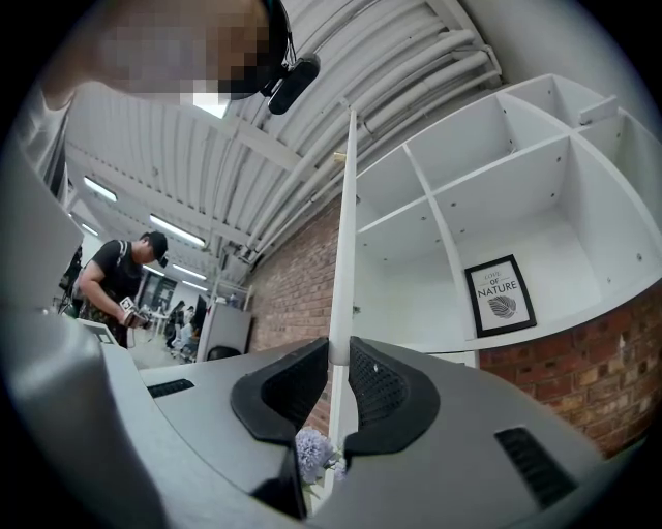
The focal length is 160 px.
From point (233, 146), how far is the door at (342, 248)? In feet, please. roughly 6.6 feet
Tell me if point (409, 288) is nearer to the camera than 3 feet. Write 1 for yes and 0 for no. 1
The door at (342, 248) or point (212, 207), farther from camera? Point (212, 207) is the more distant one.
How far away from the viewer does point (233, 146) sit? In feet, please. Somewhere near 4.2 feet.
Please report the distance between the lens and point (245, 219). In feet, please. Around 7.7 feet.
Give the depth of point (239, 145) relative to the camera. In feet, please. Somewhere near 4.2 feet.
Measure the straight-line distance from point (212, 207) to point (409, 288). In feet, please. That's roughly 9.4 feet.
